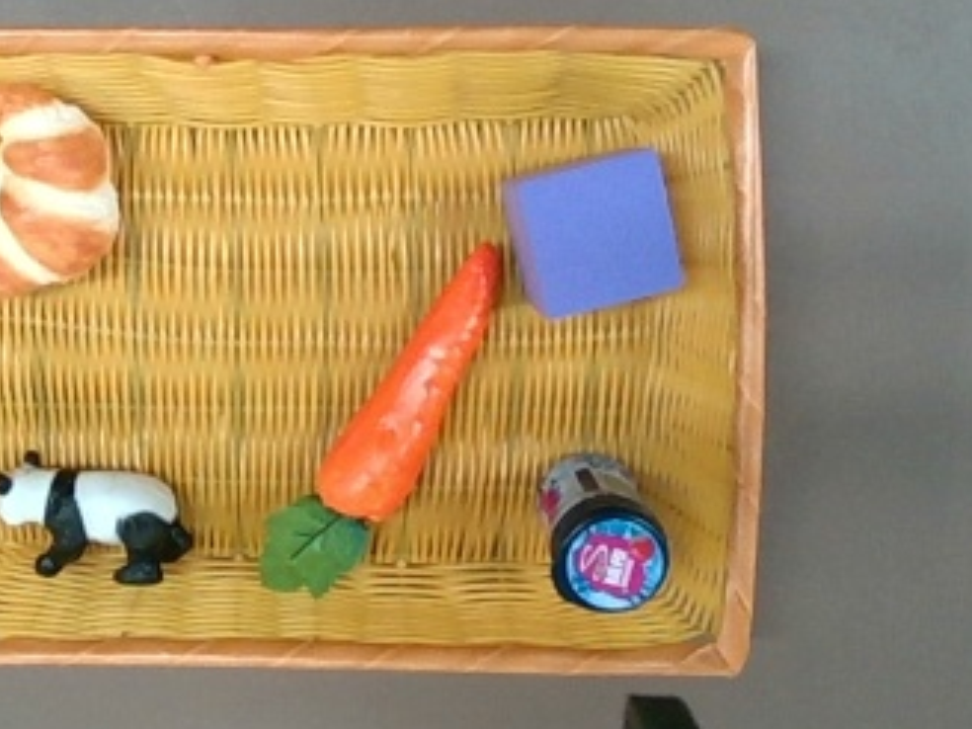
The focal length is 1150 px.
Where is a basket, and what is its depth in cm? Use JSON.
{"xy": [309, 176], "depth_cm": 54.5}
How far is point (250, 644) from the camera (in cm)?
52.6
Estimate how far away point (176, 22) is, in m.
0.541
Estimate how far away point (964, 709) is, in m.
0.585
